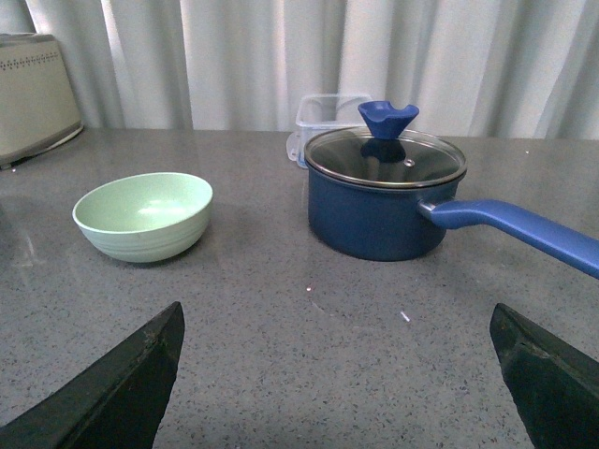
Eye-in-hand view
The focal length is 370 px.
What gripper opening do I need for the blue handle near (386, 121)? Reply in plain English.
Measured across, the blue handle near (386, 121) comes to 4.7 cm.
